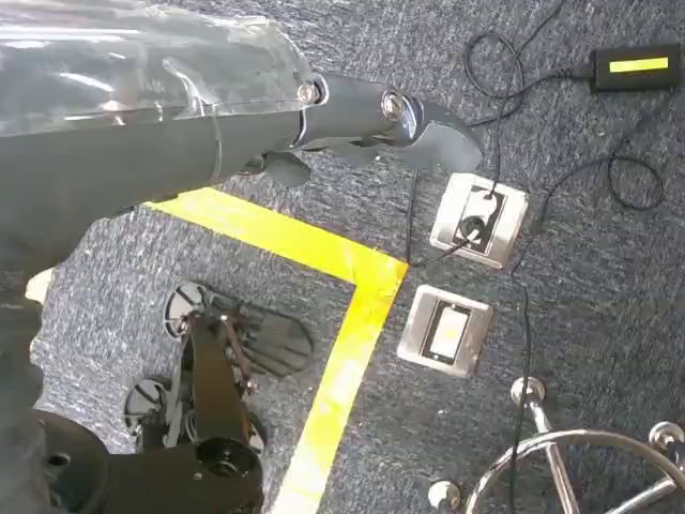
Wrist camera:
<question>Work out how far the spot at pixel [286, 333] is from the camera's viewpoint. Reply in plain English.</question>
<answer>Estimated at 72.6 centimetres.</answer>
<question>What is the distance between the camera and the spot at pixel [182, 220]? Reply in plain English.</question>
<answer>Around 74.9 centimetres.</answer>
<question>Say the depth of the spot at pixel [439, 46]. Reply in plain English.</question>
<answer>66.1 centimetres or so.</answer>
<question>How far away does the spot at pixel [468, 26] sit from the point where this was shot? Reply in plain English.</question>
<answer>About 65.2 centimetres from the camera.</answer>
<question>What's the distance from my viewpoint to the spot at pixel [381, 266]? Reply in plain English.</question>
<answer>I'd estimate 70.3 centimetres.</answer>
